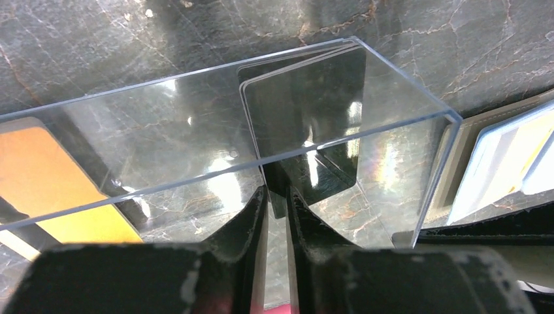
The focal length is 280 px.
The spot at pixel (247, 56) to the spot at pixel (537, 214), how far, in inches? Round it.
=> 5 inches.
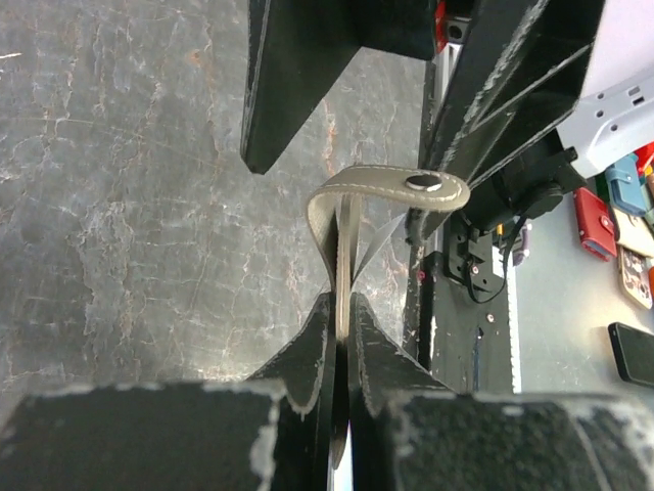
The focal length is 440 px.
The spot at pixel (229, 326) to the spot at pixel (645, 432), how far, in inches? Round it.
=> 13 inches.
